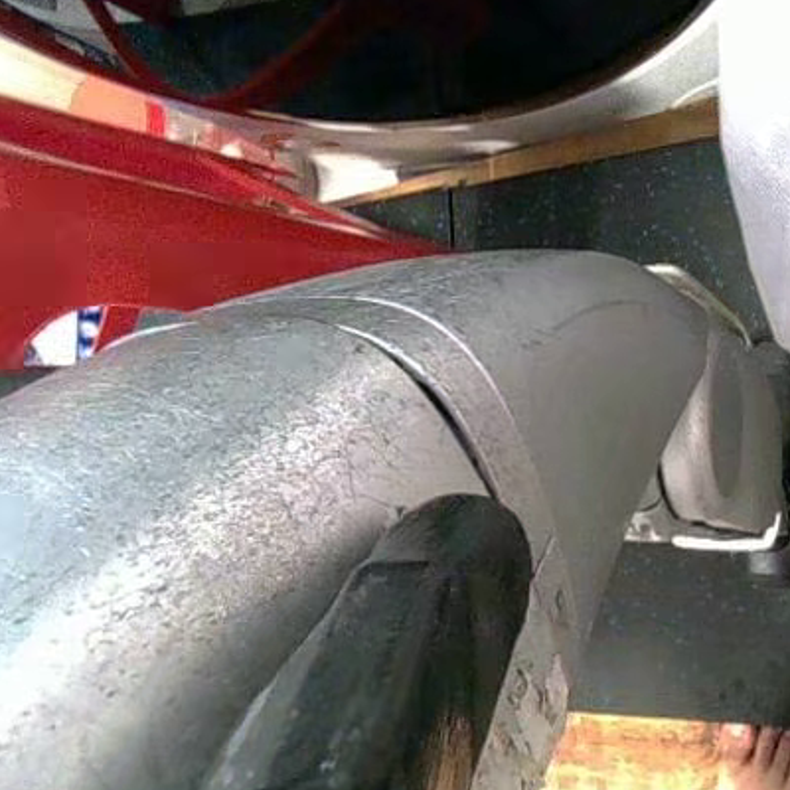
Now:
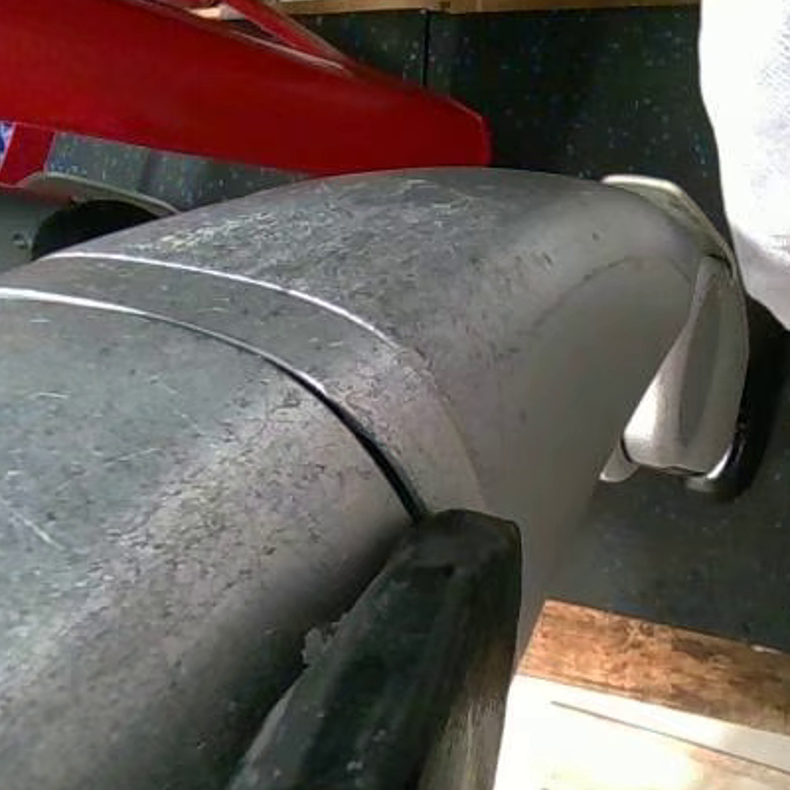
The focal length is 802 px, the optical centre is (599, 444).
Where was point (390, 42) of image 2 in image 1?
[418, 217]
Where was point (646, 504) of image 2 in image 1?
[713, 601]
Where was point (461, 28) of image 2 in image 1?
[480, 196]
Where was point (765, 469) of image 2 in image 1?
out of view
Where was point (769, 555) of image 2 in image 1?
out of view
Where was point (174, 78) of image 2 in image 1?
[243, 254]
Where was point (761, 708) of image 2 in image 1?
out of view
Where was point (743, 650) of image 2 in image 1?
out of view
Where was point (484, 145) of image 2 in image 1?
hidden
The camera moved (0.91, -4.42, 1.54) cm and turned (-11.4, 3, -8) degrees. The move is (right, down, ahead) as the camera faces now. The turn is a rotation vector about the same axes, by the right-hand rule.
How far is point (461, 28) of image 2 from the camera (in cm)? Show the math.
Same point in image 1: (480, 196)
Lens distortion: small
Corrected for the turn = (480, 196) rotated by (11.4, -3, 8) degrees = (475, -15)
Shift in y = -15 - 28 = -43 px
Pixels from centre = -15 - 444 = -459 px
Depth = (focal length * move down - pixels from centre * move ahead) / shift = (802 * (-4.42) - (-459) * 1.54) / (-43) = (-3544.84 - (-706.86)) / (-43) = -2837.98 / (-43) = 66.0 cm
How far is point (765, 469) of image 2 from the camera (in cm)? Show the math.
Same point in image 1: out of view, so can't triangulate
Depth by eye: about 64.6 cm
